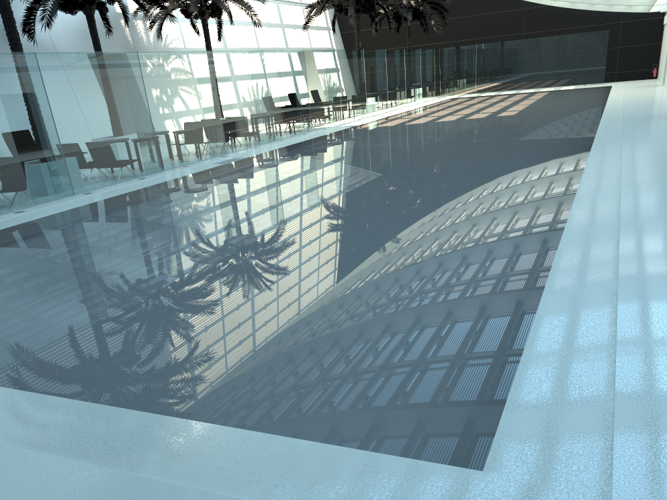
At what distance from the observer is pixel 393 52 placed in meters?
30.3

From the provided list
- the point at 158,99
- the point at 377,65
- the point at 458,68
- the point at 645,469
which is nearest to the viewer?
the point at 645,469

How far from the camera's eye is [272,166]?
47.0 ft

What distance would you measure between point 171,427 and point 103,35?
22.1 m

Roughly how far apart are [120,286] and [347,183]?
5.69 metres

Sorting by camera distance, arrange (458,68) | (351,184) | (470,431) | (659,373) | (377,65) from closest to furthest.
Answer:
(470,431) < (659,373) < (351,184) < (377,65) < (458,68)

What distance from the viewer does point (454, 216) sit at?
25.6 ft

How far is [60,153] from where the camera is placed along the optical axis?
1226 cm

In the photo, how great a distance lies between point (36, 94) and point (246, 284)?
8332 millimetres

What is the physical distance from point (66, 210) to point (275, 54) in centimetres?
1082

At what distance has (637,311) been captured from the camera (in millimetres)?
4235

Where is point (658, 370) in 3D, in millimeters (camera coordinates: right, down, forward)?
(1913, 703, 3369)

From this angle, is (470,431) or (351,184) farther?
(351,184)

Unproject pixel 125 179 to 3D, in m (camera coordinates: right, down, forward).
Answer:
(-4.74, -1.56, 13.87)

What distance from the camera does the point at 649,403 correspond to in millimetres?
3037

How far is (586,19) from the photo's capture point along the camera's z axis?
35.4 meters

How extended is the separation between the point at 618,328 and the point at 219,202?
765cm

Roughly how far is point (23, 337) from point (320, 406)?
3.03m

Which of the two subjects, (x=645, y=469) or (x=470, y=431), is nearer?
(x=645, y=469)

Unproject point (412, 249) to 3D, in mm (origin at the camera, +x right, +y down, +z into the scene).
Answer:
(865, 0, 6498)

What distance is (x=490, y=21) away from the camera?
37396mm

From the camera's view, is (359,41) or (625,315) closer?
(625,315)

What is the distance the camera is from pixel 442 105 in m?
30.5
